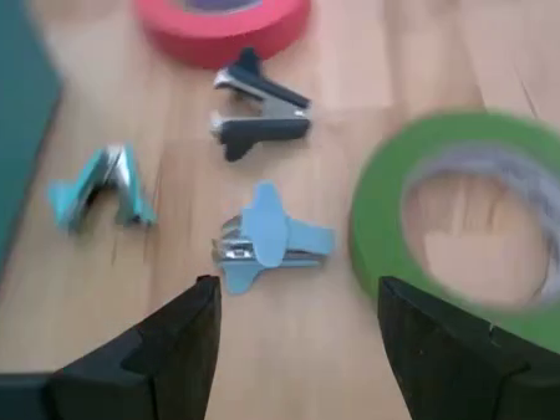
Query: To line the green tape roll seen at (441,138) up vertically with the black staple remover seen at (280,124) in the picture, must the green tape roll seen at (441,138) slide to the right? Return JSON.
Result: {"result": "no"}
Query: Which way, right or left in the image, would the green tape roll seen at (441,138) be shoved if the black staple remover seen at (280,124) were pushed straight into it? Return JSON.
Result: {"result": "right"}
